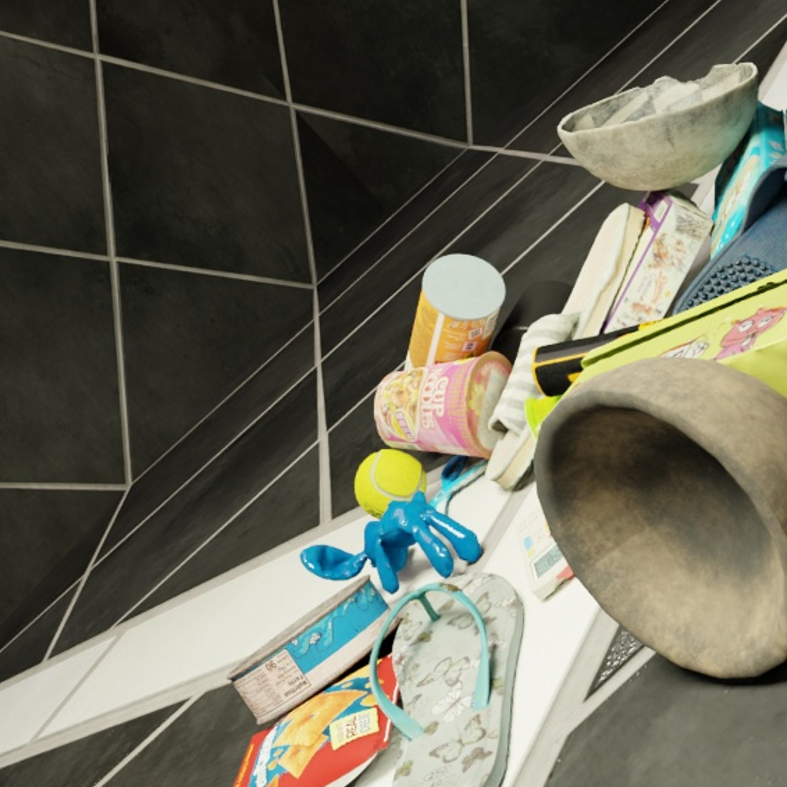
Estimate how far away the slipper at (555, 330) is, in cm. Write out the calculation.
Edges: (625, 202), (485, 476)
True size across the view: about 26.4 cm
Size in the image = sqrt((625 - 485)^2 + (476 - 202)^2) = 308 px
Focal length: about 1280 px
Depth = focal length * true size / size in the image = 1280 * 26.4 / 308 = 109.7 cm
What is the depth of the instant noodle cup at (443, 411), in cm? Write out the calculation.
Edges: (375, 391), (503, 390)
True size across the view: about 11.5 cm
Size in the image = sqrt((503 - 375)^2 + (391 - 390)^2) = 128 px
Depth = focal length * true size / size in the image = 1280 * 11.5 / 128 = 115.0 cm
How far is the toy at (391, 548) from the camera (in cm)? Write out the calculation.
Edges: (301, 562), (481, 548)
True size across the view: about 14.8 cm
Size in the image = sqrt((481 - 301)^2 + (562 - 548)^2) = 181 px
Depth = focal length * true size / size in the image = 1280 * 14.8 / 181 = 104.7 cm
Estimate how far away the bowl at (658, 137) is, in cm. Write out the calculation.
Edges: (566, 148), (760, 80)
True size across the view: about 17.7 cm
Size in the image = sqrt((760 - 566)^2 + (148 - 80)^2) = 206 px
Depth = focal length * true size / size in the image = 1280 * 17.7 / 206 = 110.0 cm
